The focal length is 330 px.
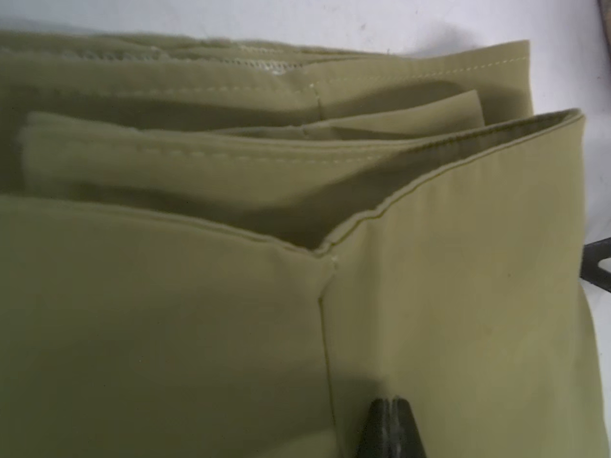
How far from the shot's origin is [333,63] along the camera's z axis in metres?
0.105

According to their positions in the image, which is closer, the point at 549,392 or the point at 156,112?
the point at 156,112

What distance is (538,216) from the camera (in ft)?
0.361

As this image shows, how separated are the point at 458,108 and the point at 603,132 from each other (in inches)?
6.91

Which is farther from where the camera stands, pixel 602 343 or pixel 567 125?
pixel 602 343

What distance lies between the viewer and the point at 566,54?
176 millimetres

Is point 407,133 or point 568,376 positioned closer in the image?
point 407,133

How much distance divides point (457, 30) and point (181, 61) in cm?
11.8

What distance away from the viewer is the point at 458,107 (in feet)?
0.364

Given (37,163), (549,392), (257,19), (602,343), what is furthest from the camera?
(602,343)

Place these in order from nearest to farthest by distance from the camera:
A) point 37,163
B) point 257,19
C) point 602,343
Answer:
point 37,163 → point 257,19 → point 602,343

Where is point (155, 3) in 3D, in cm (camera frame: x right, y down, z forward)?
(-3.7, -5.5, 9.6)

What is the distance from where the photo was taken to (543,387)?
12.5cm

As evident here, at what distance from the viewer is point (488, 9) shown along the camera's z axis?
14.7 centimetres

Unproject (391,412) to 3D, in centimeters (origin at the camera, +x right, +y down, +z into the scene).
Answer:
(2.3, 4.5, 8.3)

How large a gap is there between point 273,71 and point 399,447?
9.9cm

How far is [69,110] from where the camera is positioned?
8.5 cm

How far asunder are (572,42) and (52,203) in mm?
268

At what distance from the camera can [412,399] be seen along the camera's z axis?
100 millimetres

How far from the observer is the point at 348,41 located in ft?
0.377

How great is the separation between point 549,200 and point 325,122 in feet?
0.300

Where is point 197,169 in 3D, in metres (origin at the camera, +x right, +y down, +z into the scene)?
(-0.023, -0.013, 0.082)
